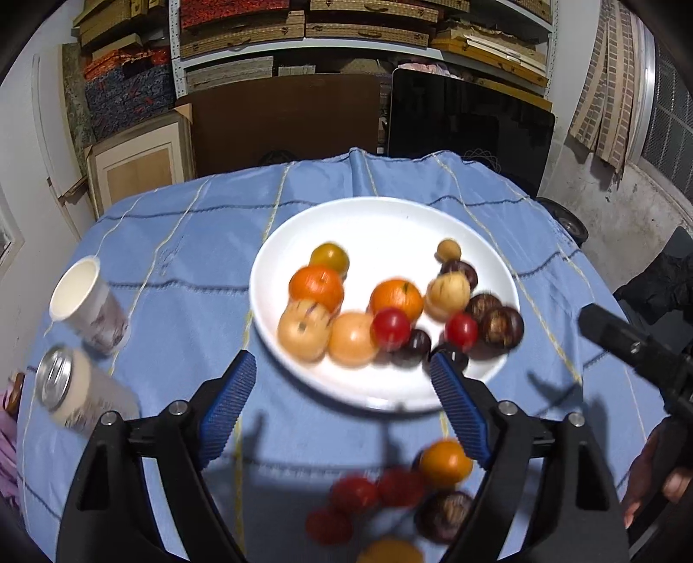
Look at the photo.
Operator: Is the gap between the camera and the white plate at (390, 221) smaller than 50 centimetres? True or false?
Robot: True.
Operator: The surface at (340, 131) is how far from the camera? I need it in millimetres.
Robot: 1033
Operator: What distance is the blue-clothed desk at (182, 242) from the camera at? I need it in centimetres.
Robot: 31.6
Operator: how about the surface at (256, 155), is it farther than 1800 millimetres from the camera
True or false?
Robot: False.
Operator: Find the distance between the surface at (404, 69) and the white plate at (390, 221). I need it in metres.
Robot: 0.937
